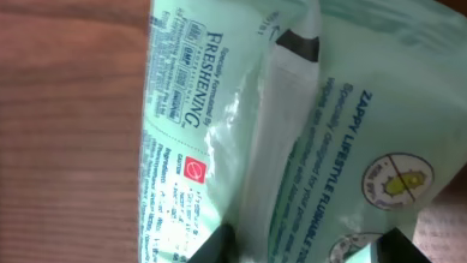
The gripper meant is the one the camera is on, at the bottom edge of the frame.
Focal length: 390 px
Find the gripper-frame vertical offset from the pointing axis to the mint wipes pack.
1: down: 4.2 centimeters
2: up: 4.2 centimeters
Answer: 2: up: 4.2 centimeters
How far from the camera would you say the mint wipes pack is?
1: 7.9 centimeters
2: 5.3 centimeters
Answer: 1: 7.9 centimeters
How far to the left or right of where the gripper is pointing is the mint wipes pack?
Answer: Right: 0.8 centimeters.
